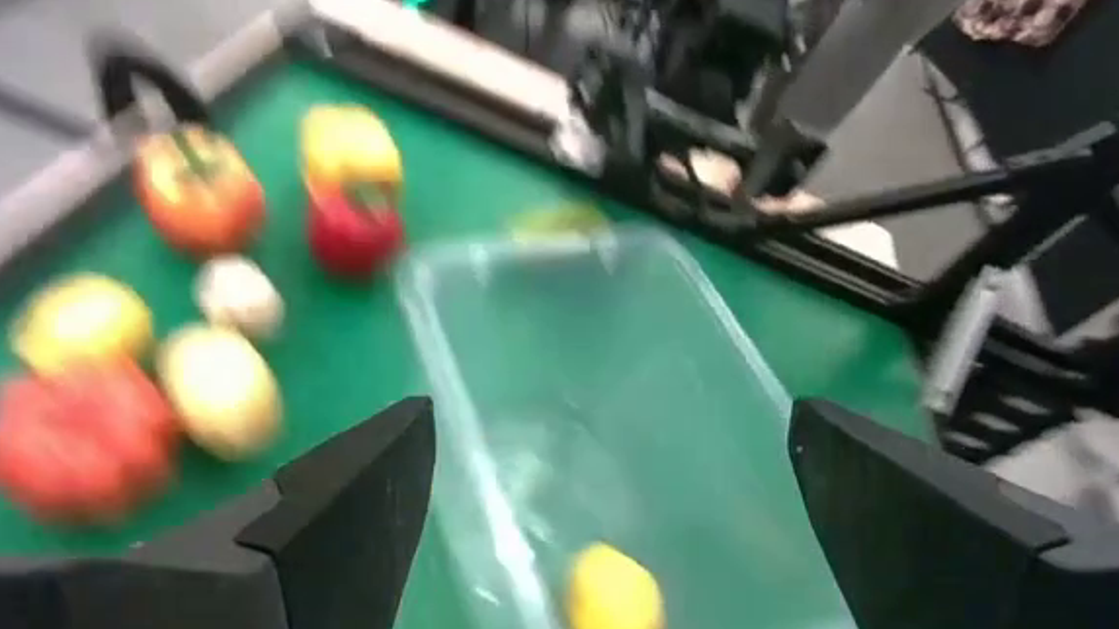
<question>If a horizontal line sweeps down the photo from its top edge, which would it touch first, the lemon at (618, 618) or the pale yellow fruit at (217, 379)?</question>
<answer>the pale yellow fruit</answer>
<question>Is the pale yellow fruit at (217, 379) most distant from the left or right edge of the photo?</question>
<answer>right</answer>
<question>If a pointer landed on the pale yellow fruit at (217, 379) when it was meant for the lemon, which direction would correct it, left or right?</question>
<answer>right</answer>
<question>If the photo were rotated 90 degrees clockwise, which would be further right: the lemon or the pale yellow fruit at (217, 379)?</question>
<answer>the pale yellow fruit</answer>
